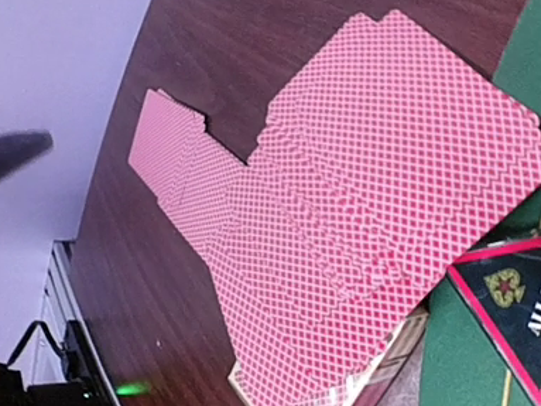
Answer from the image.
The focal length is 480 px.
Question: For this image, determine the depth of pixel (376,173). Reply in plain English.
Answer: Pixel (376,173) lies at roughly 17.2 cm from the camera.

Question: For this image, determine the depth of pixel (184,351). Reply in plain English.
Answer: Pixel (184,351) lies at roughly 30.2 cm from the camera.

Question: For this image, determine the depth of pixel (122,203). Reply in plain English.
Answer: Pixel (122,203) lies at roughly 39.5 cm from the camera.

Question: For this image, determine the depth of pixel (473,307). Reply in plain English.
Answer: Pixel (473,307) lies at roughly 14.5 cm from the camera.

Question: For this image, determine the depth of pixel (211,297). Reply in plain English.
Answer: Pixel (211,297) lies at roughly 28.3 cm from the camera.

